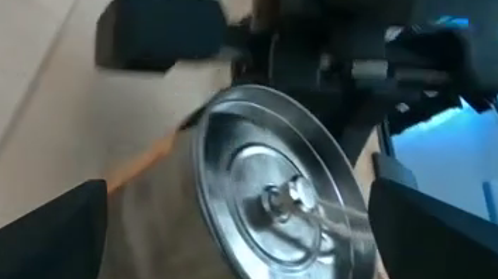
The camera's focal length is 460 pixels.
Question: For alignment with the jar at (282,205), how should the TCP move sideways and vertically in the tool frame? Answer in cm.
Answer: right by 1.4, then down by 1.3

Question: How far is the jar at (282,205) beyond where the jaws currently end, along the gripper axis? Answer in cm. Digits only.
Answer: 2.2

